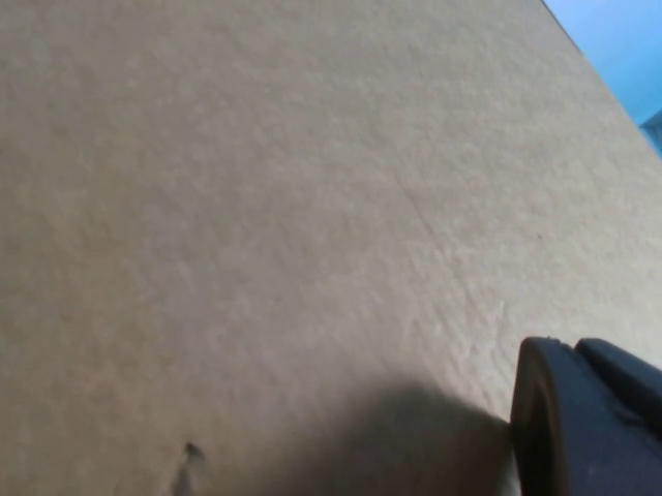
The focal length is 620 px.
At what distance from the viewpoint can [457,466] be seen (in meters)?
0.11

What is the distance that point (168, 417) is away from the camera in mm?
92

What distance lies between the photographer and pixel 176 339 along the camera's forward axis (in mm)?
99

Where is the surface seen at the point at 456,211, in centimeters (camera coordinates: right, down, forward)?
(3.2, -1.1, 15.2)

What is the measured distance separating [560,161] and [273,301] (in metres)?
0.12

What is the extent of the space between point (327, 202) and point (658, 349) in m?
0.10

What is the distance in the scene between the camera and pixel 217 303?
0.10 m

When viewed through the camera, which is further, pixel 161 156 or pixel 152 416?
pixel 161 156

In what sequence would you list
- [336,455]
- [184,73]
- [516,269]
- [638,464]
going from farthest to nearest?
[516,269] → [184,73] → [336,455] → [638,464]

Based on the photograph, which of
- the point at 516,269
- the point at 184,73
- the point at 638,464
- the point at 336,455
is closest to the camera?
the point at 638,464

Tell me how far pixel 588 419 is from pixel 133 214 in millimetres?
77

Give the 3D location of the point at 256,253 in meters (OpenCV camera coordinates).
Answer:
(-0.013, 0.000, 0.115)

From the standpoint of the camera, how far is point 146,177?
0.11m

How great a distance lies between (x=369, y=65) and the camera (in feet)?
0.55

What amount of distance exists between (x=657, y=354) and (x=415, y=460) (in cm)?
9.0

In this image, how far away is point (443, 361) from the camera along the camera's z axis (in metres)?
0.12

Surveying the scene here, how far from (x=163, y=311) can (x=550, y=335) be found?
9.1 centimetres

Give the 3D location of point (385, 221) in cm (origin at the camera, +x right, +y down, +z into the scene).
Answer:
(1.3, -0.8, 13.7)

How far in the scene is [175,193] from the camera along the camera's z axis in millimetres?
113

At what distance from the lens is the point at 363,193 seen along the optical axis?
13.8 cm

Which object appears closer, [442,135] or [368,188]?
[368,188]

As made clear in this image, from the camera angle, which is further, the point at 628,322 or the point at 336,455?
the point at 628,322
